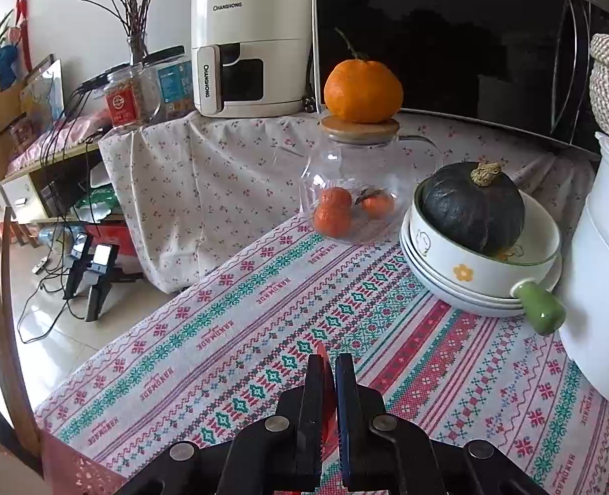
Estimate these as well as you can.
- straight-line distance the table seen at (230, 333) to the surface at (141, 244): 22.9 inches.
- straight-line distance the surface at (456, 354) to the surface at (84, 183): 41.4 inches.
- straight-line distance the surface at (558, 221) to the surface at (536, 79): 10.0 inches.
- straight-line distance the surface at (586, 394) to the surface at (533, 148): 14.3 inches.
